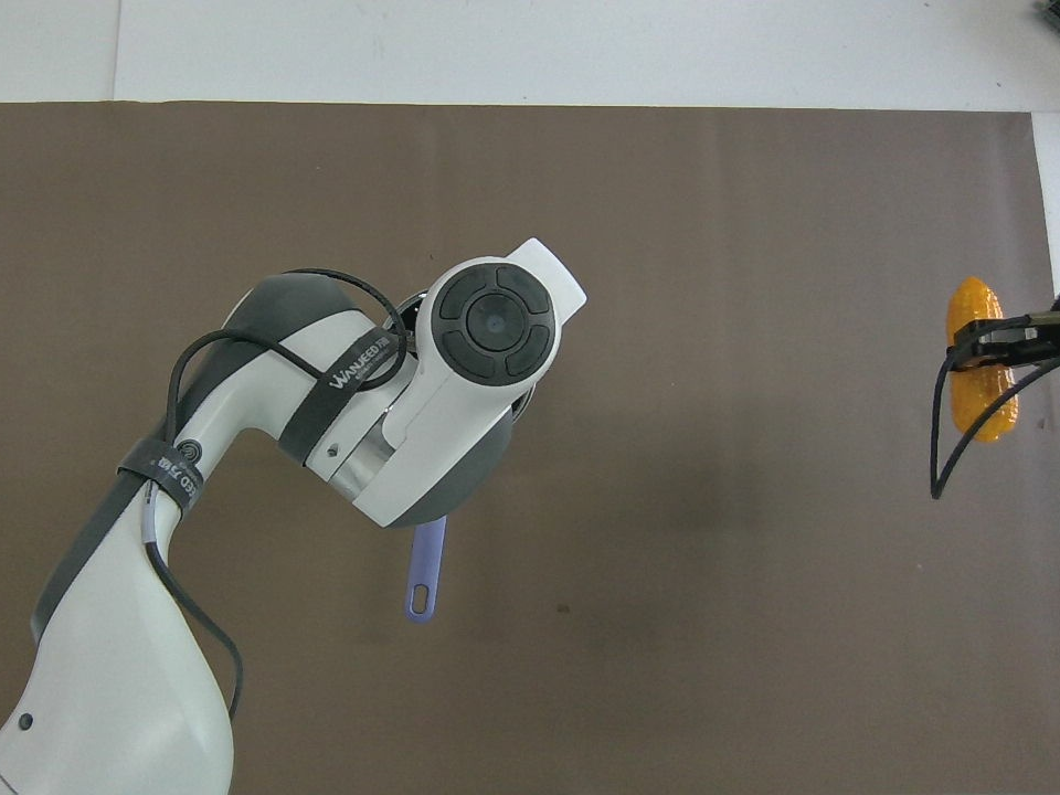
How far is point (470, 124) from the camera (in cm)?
93.0
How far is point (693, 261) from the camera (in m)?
0.905
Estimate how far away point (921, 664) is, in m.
0.848
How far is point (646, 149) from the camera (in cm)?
92.9
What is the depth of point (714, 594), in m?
0.856
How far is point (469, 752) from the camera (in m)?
0.826
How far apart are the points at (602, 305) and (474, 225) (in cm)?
18.0
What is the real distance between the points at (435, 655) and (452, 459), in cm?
47.0
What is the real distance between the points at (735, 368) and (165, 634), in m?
0.728
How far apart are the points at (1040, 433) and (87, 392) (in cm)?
111.0
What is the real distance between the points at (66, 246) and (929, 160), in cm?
104.9
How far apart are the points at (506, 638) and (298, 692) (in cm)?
23.7
